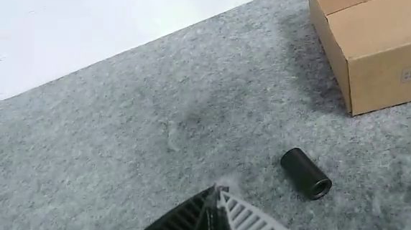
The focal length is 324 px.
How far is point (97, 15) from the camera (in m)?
0.41
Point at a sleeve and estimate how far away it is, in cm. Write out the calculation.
Pixel: (307, 175)
Opposite edges: (284, 154), (324, 194)
Apparent size = √((324 − 284)² + (194 − 154)²) = 57 px
Real size ≈ 3.7 cm
Depth = focal length × real size ÷ apparent size = 324 × 3.7 ÷ 57 = 21.0 cm
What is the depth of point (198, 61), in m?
0.36
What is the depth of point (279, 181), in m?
0.22
